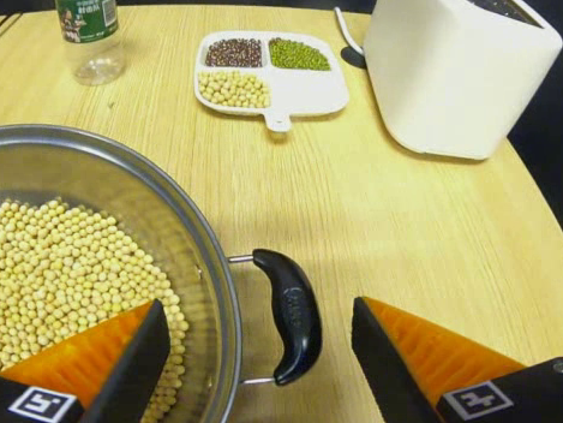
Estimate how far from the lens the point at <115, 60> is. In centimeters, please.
32.9 centimeters.
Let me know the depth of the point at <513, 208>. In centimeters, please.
29.6 centimeters.
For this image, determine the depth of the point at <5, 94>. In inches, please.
12.2 inches.
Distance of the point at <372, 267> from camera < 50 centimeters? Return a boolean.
True
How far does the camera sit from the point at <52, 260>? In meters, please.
0.214 meters.
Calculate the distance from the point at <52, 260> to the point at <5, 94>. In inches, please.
9.5 inches.
